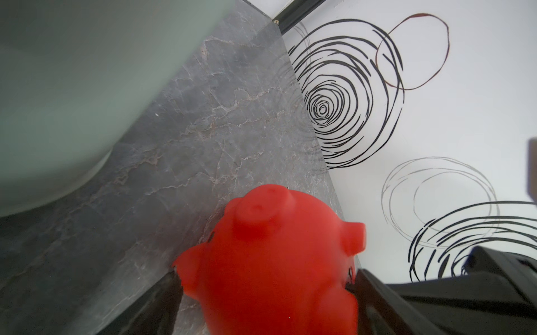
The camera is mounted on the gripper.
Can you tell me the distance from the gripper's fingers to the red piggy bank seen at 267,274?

1.1 centimeters

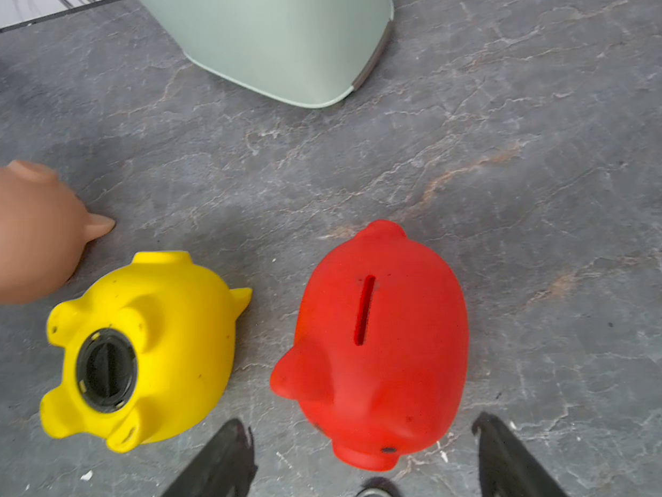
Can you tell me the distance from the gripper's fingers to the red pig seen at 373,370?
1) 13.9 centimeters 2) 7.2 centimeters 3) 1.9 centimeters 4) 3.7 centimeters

2)

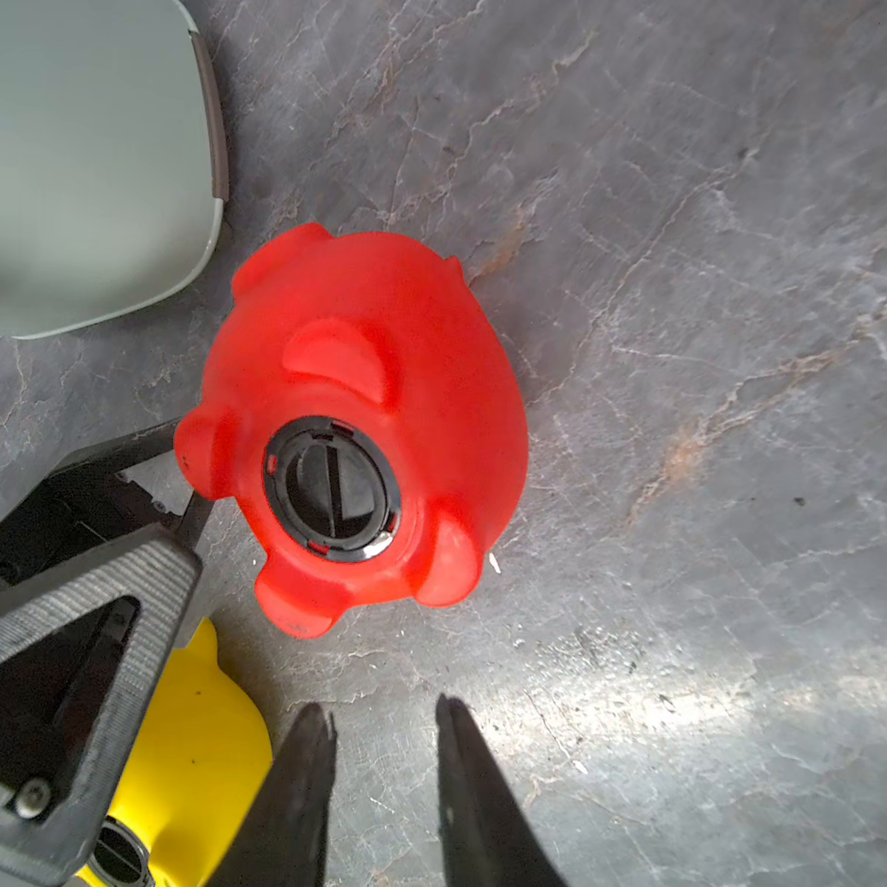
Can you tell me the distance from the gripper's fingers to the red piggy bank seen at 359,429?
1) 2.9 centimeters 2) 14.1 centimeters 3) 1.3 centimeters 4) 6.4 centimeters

4)

